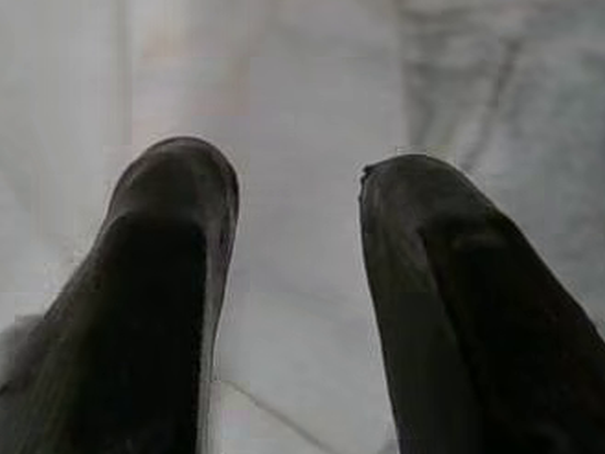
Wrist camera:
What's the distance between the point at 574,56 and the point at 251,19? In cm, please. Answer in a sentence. That's roughly 30.1 centimeters.
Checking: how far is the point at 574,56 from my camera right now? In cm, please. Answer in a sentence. The camera is 68.9 centimeters from the point at 574,56.
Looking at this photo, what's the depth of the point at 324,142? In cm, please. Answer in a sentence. The camera is 66.7 centimeters from the point at 324,142.
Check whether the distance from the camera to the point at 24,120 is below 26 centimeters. No.
